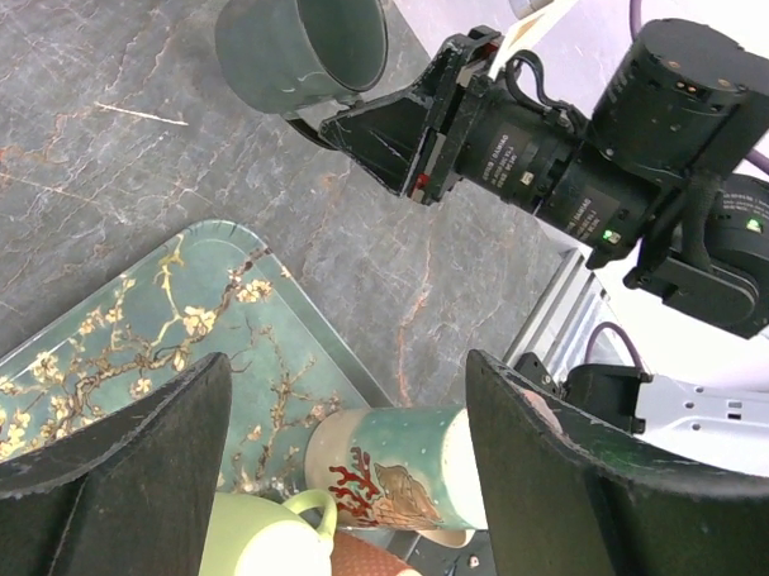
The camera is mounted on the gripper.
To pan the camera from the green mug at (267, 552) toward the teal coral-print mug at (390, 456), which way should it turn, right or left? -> right
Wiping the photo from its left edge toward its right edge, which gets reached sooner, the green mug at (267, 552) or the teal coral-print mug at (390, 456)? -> the green mug
